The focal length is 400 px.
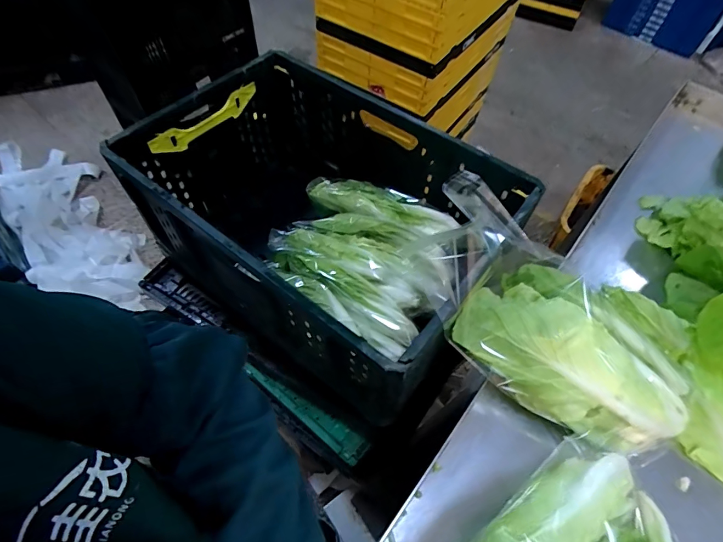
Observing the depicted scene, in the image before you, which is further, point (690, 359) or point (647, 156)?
point (647, 156)

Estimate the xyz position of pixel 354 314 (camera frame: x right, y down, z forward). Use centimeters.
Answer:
(-1.2, 6.9, 65.3)

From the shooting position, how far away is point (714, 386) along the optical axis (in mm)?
548

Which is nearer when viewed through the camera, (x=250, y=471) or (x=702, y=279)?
(x=250, y=471)

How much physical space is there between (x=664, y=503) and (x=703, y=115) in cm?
86.2

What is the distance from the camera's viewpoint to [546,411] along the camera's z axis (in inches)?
20.36

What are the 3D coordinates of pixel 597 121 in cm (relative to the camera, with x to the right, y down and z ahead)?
(126.9, -80.5, 218.0)

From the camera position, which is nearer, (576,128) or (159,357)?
(159,357)

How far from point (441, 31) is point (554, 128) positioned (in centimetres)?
141.9

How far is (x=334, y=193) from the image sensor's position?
76.8cm

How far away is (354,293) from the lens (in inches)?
25.49

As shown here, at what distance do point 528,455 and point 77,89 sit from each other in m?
2.39

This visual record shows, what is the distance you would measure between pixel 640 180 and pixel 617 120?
1.78 metres

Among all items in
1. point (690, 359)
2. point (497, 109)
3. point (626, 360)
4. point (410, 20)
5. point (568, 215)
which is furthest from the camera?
point (497, 109)

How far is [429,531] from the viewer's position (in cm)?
48.6

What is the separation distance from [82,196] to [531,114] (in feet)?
7.19

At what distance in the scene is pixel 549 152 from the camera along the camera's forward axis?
6.685ft

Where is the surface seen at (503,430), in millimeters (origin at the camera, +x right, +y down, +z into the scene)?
(191, 214, 543)

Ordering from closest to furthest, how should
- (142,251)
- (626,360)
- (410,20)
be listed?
(626,360) < (410,20) < (142,251)

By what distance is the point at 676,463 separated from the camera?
0.53m

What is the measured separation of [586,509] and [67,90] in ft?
8.34

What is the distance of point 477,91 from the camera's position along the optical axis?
1.48 metres

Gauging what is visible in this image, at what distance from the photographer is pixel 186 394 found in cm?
30.5
